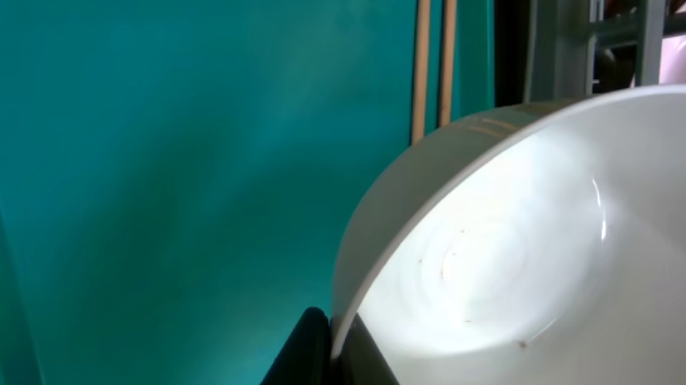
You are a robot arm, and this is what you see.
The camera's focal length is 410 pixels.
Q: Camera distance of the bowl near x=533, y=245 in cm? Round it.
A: roughly 13 cm
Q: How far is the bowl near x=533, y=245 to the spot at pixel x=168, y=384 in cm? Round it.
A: roughly 23 cm
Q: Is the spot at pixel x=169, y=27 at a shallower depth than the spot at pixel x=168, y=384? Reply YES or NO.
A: YES
